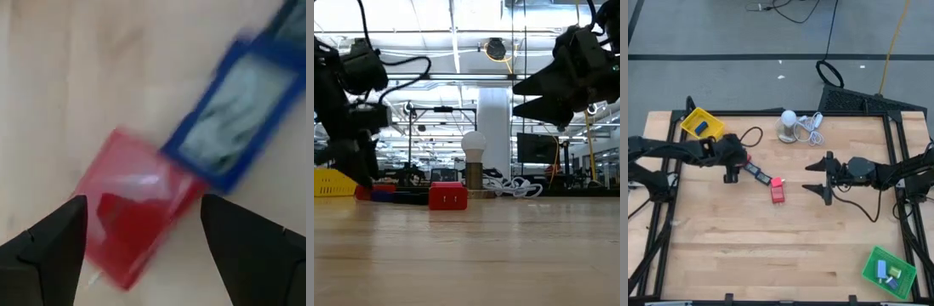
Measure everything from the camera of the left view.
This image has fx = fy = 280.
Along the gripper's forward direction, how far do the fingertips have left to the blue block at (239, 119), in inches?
I'd say 0.7 inches.

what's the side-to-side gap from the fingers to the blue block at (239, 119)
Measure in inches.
Should be 1.6 inches right.

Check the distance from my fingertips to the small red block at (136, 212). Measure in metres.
I estimate 0.006 metres.

